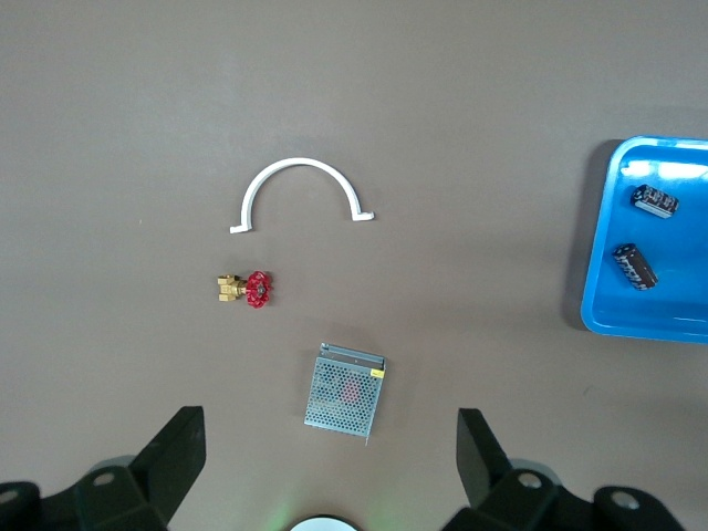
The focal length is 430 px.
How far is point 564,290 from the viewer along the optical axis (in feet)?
1.994

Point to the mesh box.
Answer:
(345, 392)

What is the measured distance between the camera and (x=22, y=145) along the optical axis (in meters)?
0.612

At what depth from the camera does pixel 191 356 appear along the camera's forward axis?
663mm

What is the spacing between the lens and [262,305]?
0.612 metres

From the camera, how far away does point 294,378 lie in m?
0.660

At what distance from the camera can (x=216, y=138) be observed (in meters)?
0.594

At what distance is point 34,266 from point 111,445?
0.313m

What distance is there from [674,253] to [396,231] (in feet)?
1.260

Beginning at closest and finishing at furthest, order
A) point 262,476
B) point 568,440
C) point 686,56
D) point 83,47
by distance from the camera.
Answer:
point 686,56
point 83,47
point 568,440
point 262,476

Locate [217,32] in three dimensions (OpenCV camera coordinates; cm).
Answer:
(-18.7, -31.6, 56.6)

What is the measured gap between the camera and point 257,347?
25.74 inches

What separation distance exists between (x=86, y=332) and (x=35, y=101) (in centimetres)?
34.3

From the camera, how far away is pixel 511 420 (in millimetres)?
652

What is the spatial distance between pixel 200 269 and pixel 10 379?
1.244ft

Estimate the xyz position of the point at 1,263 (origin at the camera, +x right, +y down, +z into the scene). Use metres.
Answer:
(-0.544, -0.010, 0.650)

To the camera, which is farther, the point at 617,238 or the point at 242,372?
the point at 242,372

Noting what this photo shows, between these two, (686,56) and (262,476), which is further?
(262,476)
